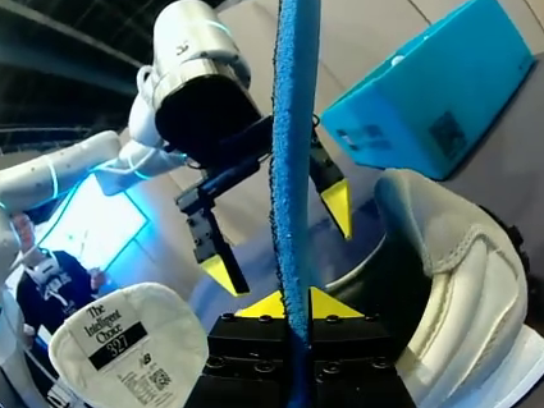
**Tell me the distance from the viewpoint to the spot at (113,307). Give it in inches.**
Somewhere near 4.3in.

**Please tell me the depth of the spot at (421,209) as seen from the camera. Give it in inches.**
Approximately 3.4in.

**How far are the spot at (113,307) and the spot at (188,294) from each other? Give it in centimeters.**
My estimate is 218.8cm.

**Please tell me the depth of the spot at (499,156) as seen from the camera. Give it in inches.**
Roughly 8.0in.

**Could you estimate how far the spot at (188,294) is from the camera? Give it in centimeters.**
Roughly 208.6cm.

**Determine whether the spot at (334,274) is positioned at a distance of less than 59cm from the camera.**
Yep

